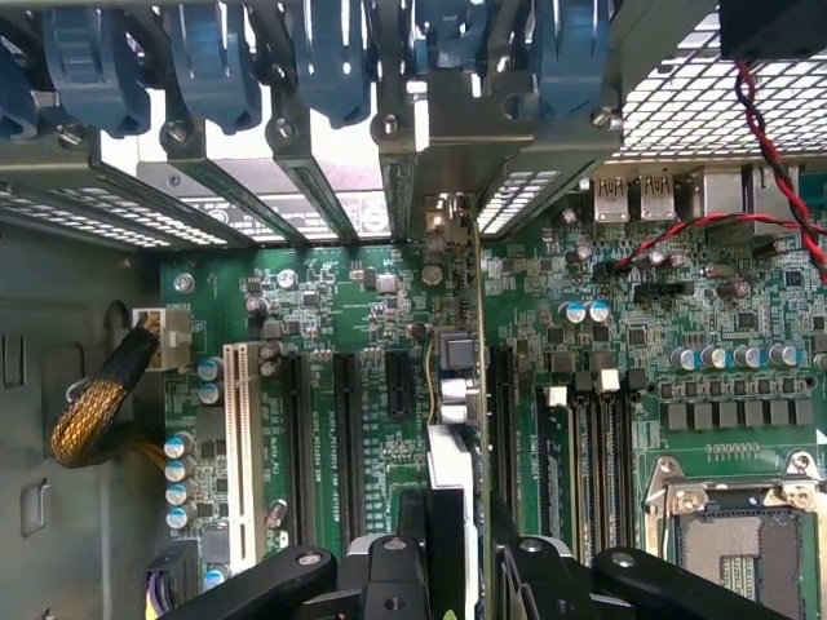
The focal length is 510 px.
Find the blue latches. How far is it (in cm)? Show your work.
Pixel: (213, 65)
Opposite edges: (179, 75), (251, 60)
Size in the image = √((251 - 179)² + (75 - 60)²) = 74 px
True size ≈ 1.2 cm
Depth = focal length · true size / size in the image = 510 · 1.2 / 74 = 8.3 cm
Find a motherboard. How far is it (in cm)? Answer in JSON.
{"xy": [323, 296], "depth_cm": 20.7}
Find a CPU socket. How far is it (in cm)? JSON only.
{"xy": [737, 543], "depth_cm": 20.5}
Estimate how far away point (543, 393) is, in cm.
20.7
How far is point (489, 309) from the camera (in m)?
0.207
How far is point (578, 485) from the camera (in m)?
0.205
